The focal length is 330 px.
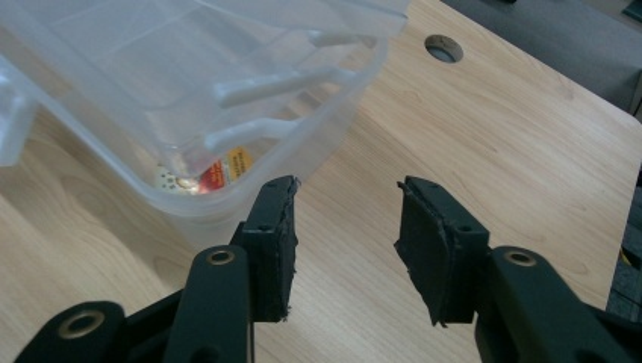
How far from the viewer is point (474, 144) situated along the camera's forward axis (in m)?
0.33

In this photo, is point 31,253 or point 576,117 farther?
point 576,117

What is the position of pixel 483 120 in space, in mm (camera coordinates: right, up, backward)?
(174, 65, -350)

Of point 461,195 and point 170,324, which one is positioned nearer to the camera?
point 170,324

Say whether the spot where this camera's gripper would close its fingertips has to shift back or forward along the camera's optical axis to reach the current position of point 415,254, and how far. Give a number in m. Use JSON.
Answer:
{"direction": "back", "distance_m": 0.021}

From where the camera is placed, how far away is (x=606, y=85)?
140.1 centimetres

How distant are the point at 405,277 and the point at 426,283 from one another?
17.9 cm

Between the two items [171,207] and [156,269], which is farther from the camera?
[156,269]

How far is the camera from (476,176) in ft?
1.02

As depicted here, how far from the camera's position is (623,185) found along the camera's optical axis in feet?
1.11

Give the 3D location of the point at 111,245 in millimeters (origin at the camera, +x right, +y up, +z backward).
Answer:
(-145, -45, -227)

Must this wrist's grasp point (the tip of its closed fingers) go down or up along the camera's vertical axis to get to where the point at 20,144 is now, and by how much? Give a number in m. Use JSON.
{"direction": "up", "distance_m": 0.028}

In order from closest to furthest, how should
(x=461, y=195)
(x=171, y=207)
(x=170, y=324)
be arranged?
(x=170, y=324) < (x=171, y=207) < (x=461, y=195)

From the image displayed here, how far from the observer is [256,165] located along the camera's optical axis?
16.2 cm

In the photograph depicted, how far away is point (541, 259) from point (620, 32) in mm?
2227

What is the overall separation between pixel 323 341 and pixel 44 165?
0.24m

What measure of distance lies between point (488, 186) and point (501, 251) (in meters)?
0.27

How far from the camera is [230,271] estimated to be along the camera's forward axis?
0.07 m

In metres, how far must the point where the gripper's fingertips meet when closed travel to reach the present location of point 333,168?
0.18

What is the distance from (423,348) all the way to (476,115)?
0.797 feet

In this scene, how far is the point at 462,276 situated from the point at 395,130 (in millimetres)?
262

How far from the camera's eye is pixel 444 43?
1.318 feet

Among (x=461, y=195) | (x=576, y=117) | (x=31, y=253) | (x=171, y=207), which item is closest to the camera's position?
(x=171, y=207)

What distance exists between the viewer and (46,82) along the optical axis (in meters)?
0.28

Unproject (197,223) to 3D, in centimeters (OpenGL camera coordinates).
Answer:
(-9.1, -3.1, -24.3)

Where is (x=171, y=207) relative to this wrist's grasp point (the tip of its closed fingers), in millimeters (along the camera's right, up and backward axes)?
(-78, -6, -40)

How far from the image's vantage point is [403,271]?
255 mm
